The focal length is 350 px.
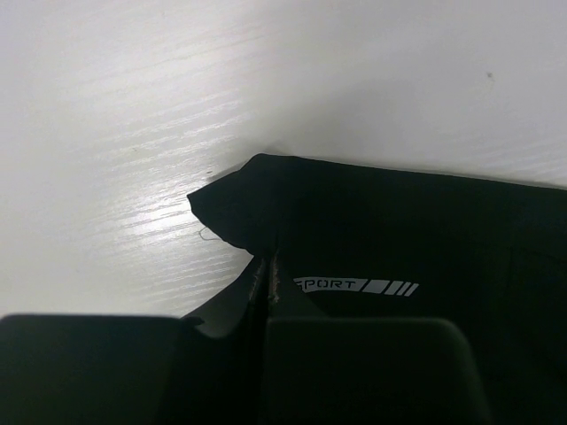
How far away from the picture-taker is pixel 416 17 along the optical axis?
13.5 centimetres

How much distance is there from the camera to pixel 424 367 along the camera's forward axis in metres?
0.031

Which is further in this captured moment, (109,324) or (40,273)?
(40,273)

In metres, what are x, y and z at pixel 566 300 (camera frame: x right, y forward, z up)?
(0.131, 0.160, -0.039)

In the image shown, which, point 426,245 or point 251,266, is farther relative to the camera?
point 426,245

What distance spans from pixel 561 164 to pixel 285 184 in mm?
119

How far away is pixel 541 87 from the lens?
0.141 metres

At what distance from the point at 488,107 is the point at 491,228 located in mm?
53

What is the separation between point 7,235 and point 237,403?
0.155 meters

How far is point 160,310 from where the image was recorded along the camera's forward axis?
167 millimetres

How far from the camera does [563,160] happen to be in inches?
5.81

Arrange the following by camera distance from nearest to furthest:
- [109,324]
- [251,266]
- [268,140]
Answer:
[109,324] < [251,266] < [268,140]

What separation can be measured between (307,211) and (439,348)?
0.398ft

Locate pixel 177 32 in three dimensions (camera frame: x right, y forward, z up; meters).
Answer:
(-0.042, 0.137, 0.073)

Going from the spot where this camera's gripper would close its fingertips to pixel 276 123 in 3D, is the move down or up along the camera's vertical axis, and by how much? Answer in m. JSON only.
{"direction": "up", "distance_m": 0.055}

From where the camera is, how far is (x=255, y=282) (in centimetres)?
10.5

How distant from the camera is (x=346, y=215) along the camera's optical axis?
15.3 centimetres

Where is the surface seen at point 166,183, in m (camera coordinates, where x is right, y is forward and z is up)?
(-0.051, 0.152, 0.014)

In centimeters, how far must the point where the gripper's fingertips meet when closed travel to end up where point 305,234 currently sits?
1.8

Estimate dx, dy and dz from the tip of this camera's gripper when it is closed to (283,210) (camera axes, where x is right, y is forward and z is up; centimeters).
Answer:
(0.6, 0.2, 1.9)

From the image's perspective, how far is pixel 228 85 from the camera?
0.466 ft

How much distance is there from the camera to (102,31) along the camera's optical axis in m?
0.137

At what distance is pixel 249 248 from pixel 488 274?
0.111 meters

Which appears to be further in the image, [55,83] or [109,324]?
[55,83]

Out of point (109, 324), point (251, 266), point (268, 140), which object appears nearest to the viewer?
point (109, 324)

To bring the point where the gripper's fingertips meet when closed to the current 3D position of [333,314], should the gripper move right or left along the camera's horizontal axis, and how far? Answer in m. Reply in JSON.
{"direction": "right", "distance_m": 0.029}
